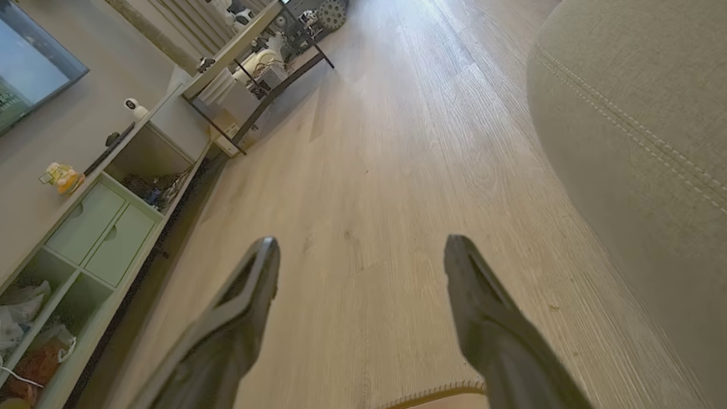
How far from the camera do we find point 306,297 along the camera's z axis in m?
1.050

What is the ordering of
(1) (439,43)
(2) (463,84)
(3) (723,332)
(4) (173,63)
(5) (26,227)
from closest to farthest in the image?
(3) (723,332) < (2) (463,84) < (1) (439,43) < (5) (26,227) < (4) (173,63)

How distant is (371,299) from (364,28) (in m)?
2.111

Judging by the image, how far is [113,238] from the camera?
1.689 metres

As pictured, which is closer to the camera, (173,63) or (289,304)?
(289,304)

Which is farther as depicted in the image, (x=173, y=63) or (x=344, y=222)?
(x=173, y=63)

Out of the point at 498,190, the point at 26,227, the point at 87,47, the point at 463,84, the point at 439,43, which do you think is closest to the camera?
the point at 498,190

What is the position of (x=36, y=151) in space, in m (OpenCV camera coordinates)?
(-1.625, -0.260, 2.004)

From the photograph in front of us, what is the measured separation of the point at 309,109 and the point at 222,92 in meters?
0.614

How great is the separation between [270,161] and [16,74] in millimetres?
1462

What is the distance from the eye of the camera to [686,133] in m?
0.233

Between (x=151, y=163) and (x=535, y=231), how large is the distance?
7.196 feet

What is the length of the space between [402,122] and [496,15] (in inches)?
19.64

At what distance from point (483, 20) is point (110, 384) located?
189.0 centimetres

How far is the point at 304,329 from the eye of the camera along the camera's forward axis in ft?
3.184

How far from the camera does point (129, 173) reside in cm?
234.9

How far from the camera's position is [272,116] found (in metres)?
2.633

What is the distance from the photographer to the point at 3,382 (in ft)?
4.289

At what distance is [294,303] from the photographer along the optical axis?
3.519 ft

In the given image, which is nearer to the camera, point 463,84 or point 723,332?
point 723,332

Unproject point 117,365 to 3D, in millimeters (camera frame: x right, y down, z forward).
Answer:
(-952, 625, 1618)

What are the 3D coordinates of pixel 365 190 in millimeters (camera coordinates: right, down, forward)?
(5, -41, 1201)

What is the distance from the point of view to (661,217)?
0.244 meters
